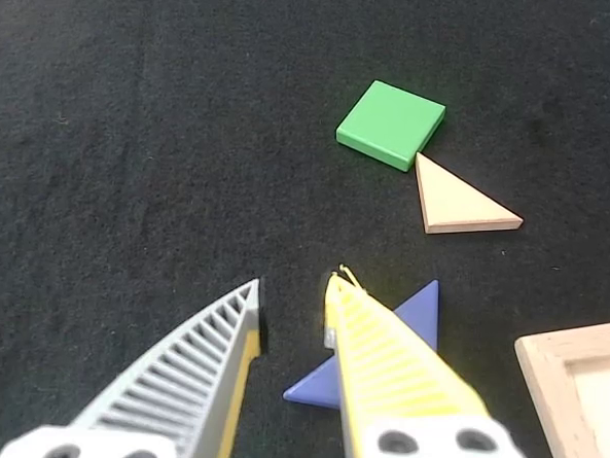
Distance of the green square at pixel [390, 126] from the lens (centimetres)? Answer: Its depth is about 20.2 centimetres.
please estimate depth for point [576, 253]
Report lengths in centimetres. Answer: It's about 17.6 centimetres away.
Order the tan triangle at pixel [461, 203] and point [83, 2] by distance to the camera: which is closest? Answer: Closer: the tan triangle at pixel [461, 203]
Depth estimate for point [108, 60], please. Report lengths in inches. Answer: The depth is 9.8 inches.
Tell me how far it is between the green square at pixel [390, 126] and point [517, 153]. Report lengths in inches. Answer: My estimate is 2.1 inches.
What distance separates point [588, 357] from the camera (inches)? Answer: Point [588, 357] sits about 6.0 inches away.
